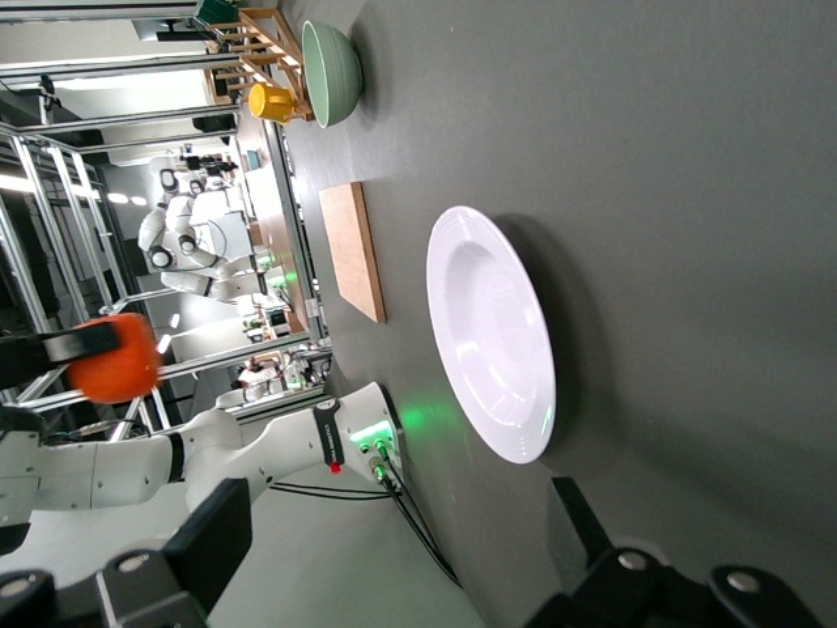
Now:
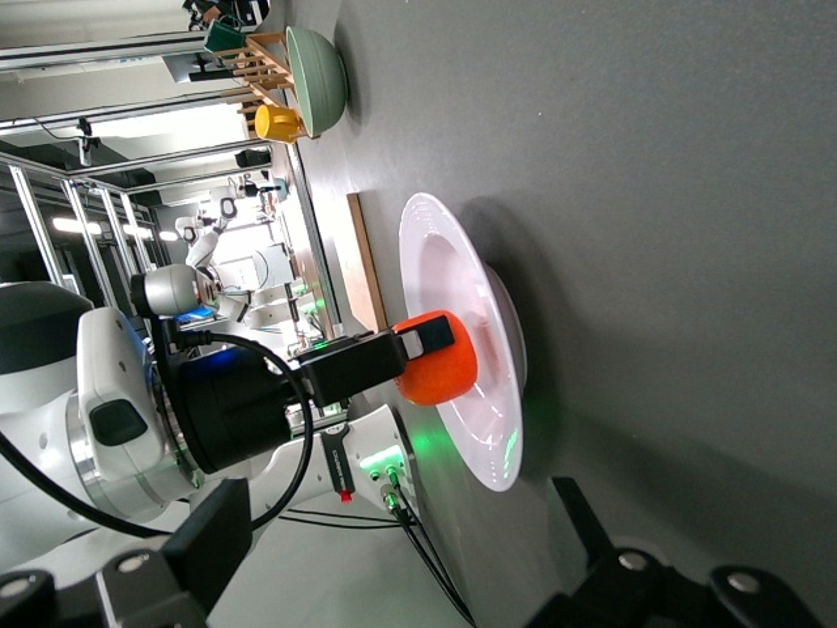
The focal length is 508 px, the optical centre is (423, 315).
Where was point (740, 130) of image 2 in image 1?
[768, 209]
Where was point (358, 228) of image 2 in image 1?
[361, 216]
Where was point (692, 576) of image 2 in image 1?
on the gripper
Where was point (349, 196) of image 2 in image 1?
[353, 185]
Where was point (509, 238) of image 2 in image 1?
[544, 252]
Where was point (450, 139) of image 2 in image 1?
[488, 157]
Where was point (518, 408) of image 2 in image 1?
[553, 393]
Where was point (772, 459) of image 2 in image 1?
[768, 441]
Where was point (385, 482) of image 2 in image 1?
[373, 454]
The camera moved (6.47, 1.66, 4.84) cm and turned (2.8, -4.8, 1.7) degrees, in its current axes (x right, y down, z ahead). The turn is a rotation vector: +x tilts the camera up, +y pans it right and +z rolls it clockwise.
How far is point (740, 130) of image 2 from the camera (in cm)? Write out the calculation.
Match in image 1: (768, 209)
Lens distortion: small
Without the rotation = (768, 209) rotated by (-2.8, 4.8, -1.7) degrees = (827, 217)
Disparity in x = 827 − 740 = 87 px
Pixels from centre = 827 − 423 = 404 px
Depth = (focal length × move right − pixels from centre × move ahead) / disparity = (508 × 6.47 − 404 × 4.84) / 87 = (3286.76 − 1955.36) / 87 = 1331.4 / 87 = 15.3 cm
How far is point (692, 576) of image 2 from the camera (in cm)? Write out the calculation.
Match in image 1: it moves with the camera, so can't triangulate
Depth by eye ≈ 21.9 cm
